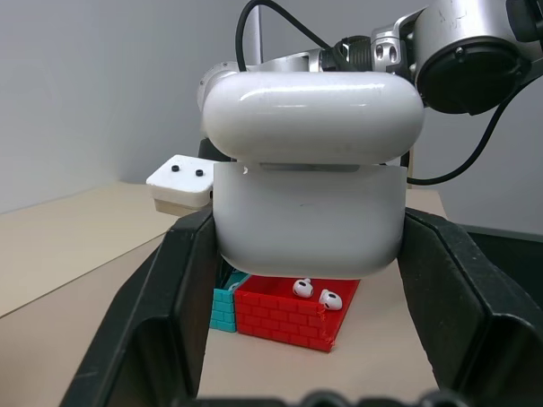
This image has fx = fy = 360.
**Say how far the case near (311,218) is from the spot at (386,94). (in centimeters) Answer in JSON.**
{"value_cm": 3.3}

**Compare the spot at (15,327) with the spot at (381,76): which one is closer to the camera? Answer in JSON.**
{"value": "spot at (381,76)"}

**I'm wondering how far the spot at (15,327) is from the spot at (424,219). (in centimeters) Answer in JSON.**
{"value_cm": 34.0}

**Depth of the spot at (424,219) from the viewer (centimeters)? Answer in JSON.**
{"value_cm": 8.7}

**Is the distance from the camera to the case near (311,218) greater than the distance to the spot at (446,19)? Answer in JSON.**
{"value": false}

